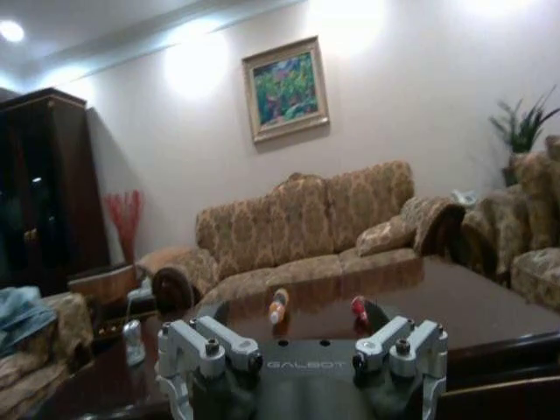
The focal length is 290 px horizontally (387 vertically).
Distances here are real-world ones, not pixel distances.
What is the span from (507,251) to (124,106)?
352.7 cm

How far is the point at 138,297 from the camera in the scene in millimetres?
2308

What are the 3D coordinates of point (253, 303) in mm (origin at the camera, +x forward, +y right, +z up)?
(1489, -151, -343)

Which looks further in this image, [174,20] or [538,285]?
[174,20]

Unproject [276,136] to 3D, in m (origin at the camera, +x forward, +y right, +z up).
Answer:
(2.930, -0.063, 0.613)

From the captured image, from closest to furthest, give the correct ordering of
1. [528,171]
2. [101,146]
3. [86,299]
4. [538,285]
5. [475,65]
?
[538,285] < [528,171] < [86,299] < [475,65] < [101,146]

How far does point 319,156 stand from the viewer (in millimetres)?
2904

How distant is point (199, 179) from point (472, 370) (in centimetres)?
276.0

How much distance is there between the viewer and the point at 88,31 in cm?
294.9

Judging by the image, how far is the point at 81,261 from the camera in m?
2.86

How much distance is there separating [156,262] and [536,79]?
3.74 metres

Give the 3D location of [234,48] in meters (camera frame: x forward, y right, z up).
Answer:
(2.954, -0.500, 1.304)

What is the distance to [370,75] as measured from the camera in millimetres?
2805

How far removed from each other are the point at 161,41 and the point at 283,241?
2093 mm

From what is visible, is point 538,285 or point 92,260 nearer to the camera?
point 538,285

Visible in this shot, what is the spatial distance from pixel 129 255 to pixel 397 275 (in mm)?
2704

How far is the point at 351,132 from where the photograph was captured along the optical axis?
9.366ft

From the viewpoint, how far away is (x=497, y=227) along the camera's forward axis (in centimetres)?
159.1

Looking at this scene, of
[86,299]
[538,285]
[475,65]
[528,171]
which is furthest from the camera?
[475,65]

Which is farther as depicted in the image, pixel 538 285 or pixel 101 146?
pixel 101 146

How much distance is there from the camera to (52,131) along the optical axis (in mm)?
2775

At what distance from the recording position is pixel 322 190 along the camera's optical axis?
8.668 feet

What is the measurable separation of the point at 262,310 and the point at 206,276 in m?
1.20
